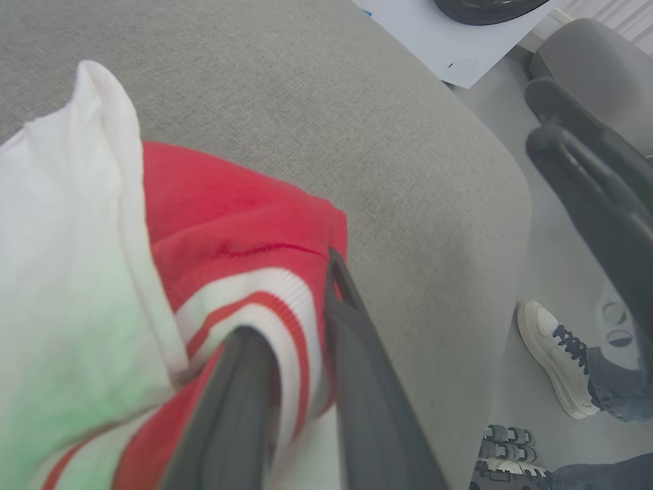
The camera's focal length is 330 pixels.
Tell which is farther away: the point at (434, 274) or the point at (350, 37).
The point at (350, 37)
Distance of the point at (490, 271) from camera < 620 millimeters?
Yep
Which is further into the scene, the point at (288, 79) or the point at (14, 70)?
The point at (288, 79)
